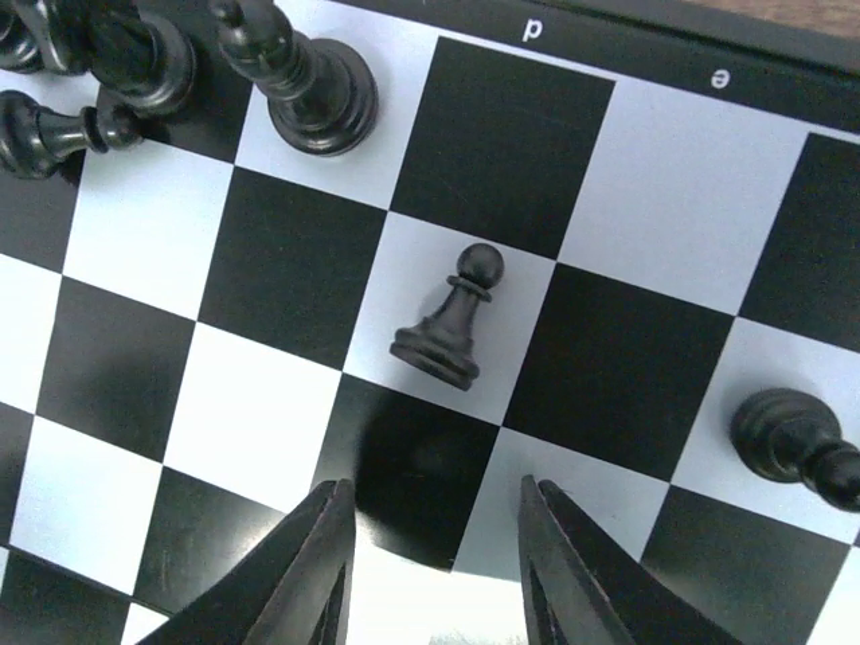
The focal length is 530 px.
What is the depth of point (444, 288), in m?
0.096
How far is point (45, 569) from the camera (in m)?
0.117
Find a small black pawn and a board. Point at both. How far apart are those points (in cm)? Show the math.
Small black pawn: pixel (786, 433), depth ≈ 8.1 cm
Board: pixel (210, 282), depth ≈ 10.3 cm
Offset in the image plane ≈ 10.2 cm
Depth offset = 10.3 - 8.1 = 2.2 cm
Straight-line distance = sqrt(offset in the image plane^2 + depth offset^2) = sqrt(10.2^2 + 2.2^2) = 10.4 cm
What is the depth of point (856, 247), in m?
0.085
